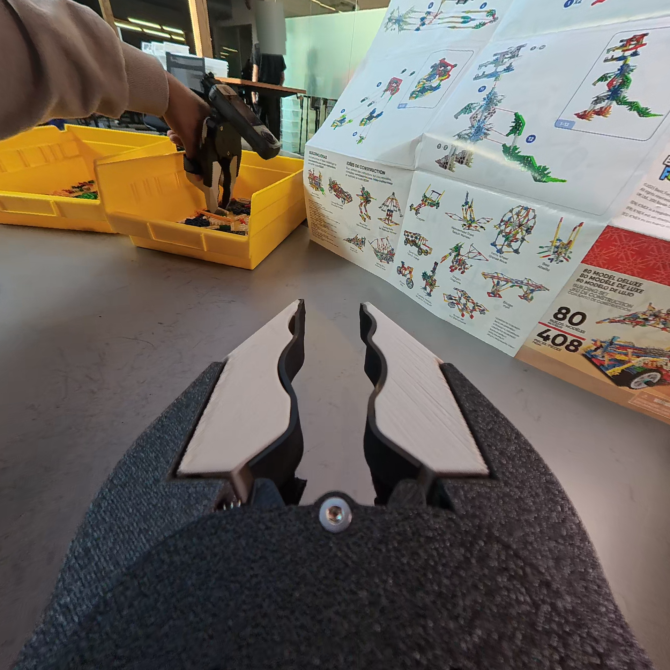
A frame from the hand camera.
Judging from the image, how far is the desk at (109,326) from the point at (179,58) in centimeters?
Around 416 cm.
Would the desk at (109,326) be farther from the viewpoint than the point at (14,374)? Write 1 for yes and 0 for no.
1
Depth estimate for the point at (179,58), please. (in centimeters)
Looks like 293 cm.
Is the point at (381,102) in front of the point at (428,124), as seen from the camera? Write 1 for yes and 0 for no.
0
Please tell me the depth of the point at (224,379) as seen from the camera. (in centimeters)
That's 9 cm.
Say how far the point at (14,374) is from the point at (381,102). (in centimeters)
Around 47 cm.
